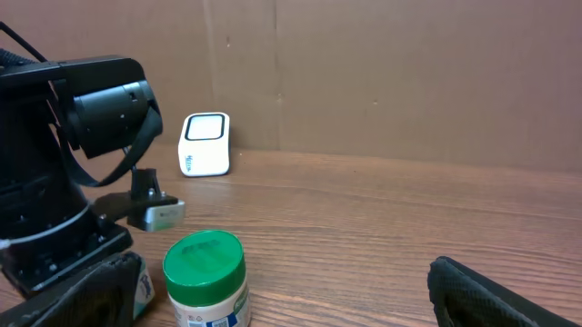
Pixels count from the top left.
Let me know the depth of point (406, 262). [cm]
Answer:
34.7 centimeters
Locate a jar and estimate the distance from the camera (cm).
Answer:
(205, 276), 22.6 centimeters
